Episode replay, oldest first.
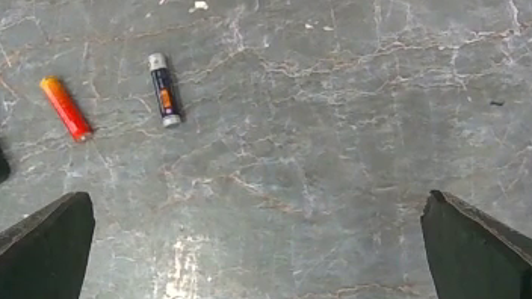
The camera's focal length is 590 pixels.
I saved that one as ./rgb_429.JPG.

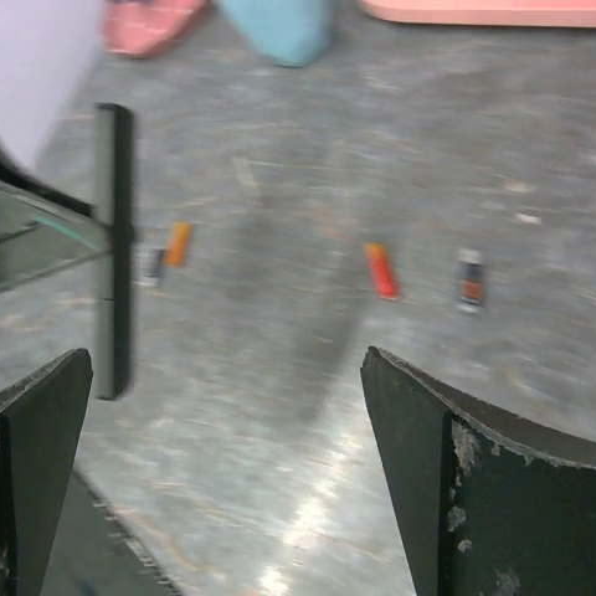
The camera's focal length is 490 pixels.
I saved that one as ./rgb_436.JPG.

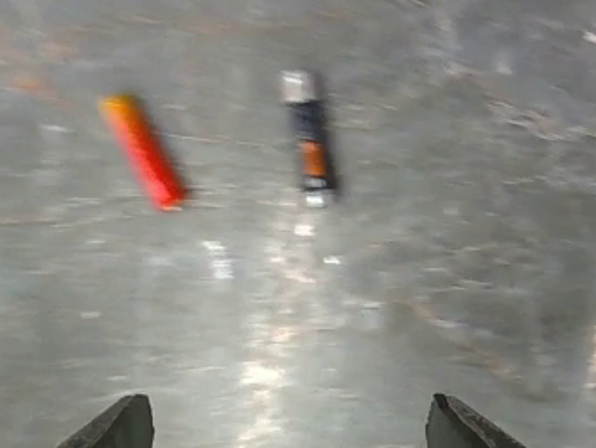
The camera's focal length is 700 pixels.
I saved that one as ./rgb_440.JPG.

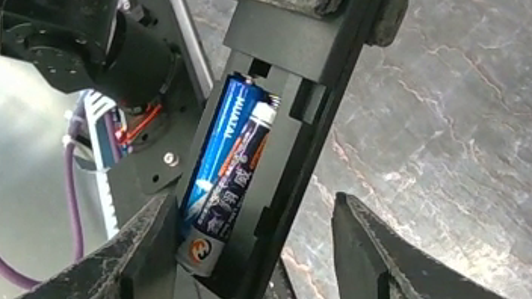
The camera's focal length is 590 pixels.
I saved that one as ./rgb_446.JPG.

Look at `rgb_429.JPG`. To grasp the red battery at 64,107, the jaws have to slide left.
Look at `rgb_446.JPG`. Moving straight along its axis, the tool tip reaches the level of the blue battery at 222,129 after 1.1 centimetres.
